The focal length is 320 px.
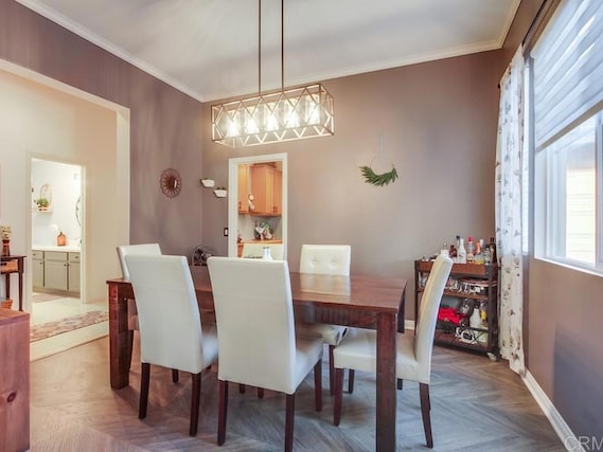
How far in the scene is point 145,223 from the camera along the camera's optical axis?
12.2 feet

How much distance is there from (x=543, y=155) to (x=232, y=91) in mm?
3603

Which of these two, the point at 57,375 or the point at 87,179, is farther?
the point at 87,179

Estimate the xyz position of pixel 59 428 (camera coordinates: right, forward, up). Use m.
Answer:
(-1.40, 1.82, -1.17)

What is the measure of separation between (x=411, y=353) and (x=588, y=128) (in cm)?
150

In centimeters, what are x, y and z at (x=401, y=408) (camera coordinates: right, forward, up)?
(64, 210, -118)

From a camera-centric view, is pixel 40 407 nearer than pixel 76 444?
No

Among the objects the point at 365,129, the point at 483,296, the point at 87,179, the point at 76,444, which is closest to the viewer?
the point at 76,444

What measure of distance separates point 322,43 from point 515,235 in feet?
8.16

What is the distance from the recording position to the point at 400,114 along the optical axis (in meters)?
3.61

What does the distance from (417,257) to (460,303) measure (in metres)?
0.60

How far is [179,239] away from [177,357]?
8.48 ft

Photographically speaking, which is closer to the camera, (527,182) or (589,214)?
(589,214)

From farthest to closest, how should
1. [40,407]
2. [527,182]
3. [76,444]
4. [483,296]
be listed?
[483,296]
[527,182]
[40,407]
[76,444]

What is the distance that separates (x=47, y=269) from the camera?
202 inches

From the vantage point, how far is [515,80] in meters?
2.52

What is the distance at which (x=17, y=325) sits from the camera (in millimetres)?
1518

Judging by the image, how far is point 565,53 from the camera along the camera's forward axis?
6.17 feet

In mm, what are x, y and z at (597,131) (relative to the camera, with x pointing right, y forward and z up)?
(1459, 1643, 466)

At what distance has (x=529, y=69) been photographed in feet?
7.78

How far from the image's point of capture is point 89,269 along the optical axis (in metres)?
4.59

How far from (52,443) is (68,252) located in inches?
157

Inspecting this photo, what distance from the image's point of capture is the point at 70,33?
2826 mm
